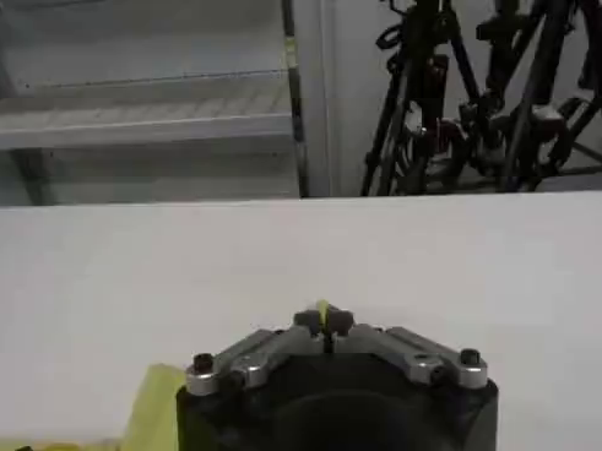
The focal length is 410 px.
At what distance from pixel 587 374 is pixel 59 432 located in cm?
25.0

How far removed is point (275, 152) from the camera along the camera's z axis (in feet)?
3.96

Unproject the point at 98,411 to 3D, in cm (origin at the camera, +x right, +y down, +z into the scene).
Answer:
(-9.8, 9.0, 19.7)

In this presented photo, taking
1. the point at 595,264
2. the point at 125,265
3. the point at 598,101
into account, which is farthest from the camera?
the point at 598,101

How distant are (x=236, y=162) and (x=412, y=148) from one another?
1.872ft

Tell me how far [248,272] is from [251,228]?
0.06m

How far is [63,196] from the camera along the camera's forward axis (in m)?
1.36

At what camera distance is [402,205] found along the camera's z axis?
13.09 inches

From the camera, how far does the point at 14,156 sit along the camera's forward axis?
4.201ft

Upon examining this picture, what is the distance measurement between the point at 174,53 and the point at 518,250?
3.607 feet

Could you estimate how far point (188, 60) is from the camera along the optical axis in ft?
3.70

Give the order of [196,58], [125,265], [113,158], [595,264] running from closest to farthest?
1. [595,264]
2. [125,265]
3. [196,58]
4. [113,158]

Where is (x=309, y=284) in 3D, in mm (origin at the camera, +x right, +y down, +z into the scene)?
(6, 38, 261)

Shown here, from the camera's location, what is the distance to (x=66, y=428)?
19.1 cm

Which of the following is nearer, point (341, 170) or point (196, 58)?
point (196, 58)

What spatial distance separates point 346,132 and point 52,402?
1.17 metres

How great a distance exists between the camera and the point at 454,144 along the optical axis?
88.8 cm

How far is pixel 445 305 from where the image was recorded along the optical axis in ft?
0.76

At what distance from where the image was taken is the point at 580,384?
0.18 m

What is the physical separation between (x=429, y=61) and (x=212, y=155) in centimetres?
71.4

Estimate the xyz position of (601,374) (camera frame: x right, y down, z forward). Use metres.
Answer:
(0.142, 0.070, 0.184)

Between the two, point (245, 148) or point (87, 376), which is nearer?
point (87, 376)

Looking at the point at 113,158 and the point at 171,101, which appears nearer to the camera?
the point at 171,101
